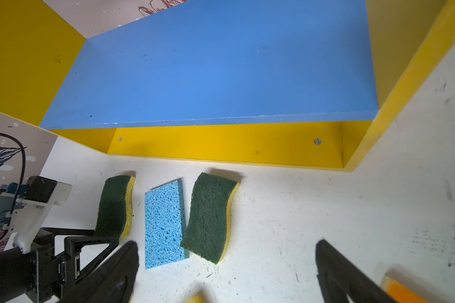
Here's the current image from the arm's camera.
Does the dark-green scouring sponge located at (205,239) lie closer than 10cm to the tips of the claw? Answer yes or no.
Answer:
no
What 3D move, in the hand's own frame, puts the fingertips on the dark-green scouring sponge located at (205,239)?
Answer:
3.2cm left, 14.0cm down, 11.4cm forward
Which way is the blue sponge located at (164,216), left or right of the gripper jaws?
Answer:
left
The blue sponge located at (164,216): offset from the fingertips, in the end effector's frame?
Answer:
10.9cm left, 14.9cm down, 16.4cm forward
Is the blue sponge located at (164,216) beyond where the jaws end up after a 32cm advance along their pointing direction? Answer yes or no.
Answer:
no
